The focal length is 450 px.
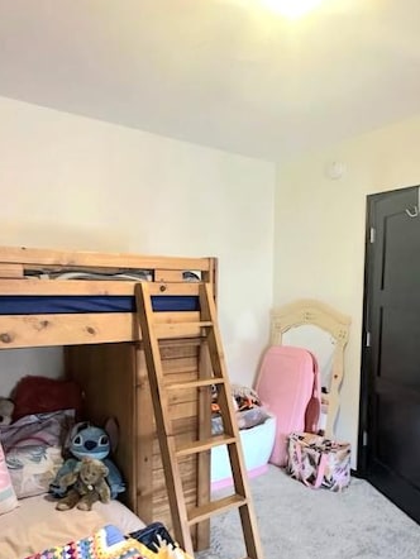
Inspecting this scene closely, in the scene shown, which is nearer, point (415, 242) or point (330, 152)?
point (415, 242)

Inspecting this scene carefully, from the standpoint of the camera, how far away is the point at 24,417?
8.79 ft

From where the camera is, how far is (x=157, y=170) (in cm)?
354

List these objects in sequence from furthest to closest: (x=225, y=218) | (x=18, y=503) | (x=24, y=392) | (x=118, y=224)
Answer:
(x=225, y=218)
(x=118, y=224)
(x=24, y=392)
(x=18, y=503)

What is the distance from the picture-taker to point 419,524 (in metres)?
2.62

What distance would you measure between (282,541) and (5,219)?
8.38ft

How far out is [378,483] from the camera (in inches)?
123

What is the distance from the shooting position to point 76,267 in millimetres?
2083

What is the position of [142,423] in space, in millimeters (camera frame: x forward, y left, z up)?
(2263, 347, -750)

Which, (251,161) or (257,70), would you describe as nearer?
(257,70)

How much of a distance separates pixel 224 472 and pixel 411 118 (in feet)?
9.00

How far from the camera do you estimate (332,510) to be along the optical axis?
281cm

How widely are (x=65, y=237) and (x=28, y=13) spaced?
4.40ft

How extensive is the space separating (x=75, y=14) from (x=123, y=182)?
1.38m

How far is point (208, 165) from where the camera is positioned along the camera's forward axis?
150 inches

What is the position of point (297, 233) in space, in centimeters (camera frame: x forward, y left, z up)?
(400, -77, 37)

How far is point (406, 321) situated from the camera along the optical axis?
2.91 m

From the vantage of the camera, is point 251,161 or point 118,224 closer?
point 118,224

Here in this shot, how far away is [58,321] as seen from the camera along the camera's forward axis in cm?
194

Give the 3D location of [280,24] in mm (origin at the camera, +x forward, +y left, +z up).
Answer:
(2091, -304, 1069)

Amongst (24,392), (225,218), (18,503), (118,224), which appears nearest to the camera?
(18,503)

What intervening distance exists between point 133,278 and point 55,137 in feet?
4.68

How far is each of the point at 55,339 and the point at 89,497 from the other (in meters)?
0.84
